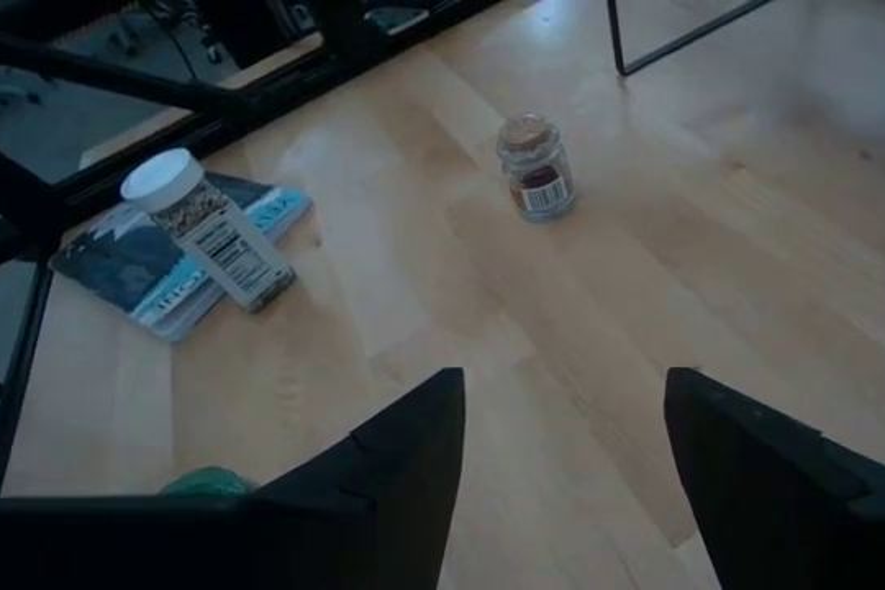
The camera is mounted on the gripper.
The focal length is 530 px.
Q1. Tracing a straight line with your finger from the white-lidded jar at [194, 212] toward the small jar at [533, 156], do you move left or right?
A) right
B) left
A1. A) right

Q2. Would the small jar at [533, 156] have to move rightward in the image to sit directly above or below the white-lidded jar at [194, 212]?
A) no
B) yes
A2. A) no

